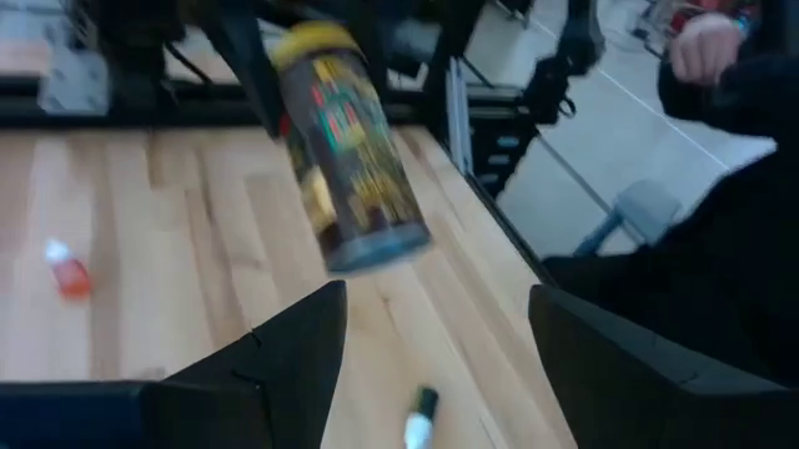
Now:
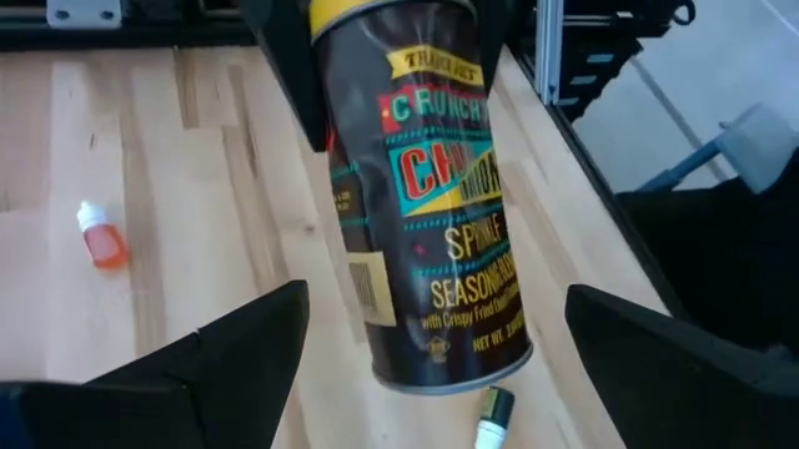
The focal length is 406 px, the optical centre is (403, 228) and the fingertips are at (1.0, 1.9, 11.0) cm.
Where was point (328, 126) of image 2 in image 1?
[284, 117]
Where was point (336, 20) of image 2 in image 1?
[291, 63]
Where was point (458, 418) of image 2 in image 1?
[388, 411]
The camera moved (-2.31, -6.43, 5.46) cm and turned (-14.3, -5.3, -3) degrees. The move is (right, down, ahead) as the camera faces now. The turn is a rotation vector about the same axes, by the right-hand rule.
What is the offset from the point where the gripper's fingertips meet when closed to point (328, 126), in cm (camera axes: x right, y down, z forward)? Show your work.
Match in image 1: (284, 117)
Lens distortion: small
With the camera's turn undone = (284, 117) rotated by (14.3, 5.3, 3) degrees = (323, -4)
Parallax in y = -4 - 126 = -130 px
Pixels from centre = -4 - 228 = -232 px
Depth = (focal length · move down - pixels from centre · move ahead) / parallax = (406 · (-6.43) - (-232) · 5.46) / (-130) = (-2610.58 - (-1266.72)) / (-130) = -1343.86 / (-130) = 10.3 cm
Right of the camera = (x - centre x) · depth / focal length = (328 - 403) · 10.3 / 406 = -1.9 cm
Down from the camera = (y - centre y) · depth / focal length = (126 - 228) · 10.3 / 406 = -2.6 cm
From the fingertips = (right, down, depth) - fingertips = (-1.9, -2.6, 10.3) - (1.0, 1.9, 11.0) = (-2.9, -4.5, -0.7) cm
Between the fingers? no
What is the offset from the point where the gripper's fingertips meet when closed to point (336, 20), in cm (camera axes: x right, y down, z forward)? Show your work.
Match in image 1: (291, 63)
Lens distortion: small
With the camera's turn undone = (291, 63) rotated by (14.3, 5.3, 3) degrees = (330, -72)
Parallax in y = -72 - 20 = -92 px
Pixels from centre = -72 - 228 = -300 px
Depth = (focal length · move down - pixels from centre · move ahead) / parallax = (406 · (-6.43) - (-300) · 5.46) / (-92) = (-2610.58 - (-1638)) / (-92) = -972.58 / (-92) = 10.6 cm
Right of the camera = (x - centre x) · depth / focal length = (336 - 403) · 10.6 / 406 = -1.7 cm
Down from the camera = (y - centre y) · depth / focal length = (20 - 228) · 10.6 / 406 = -5.4 cm
From the fingertips = (right, down, depth) - fingertips = (-1.7, -5.4, 10.6) - (1.0, 1.9, 11.0) = (-2.7, -7.3, -0.4) cm
Between the fingers? no
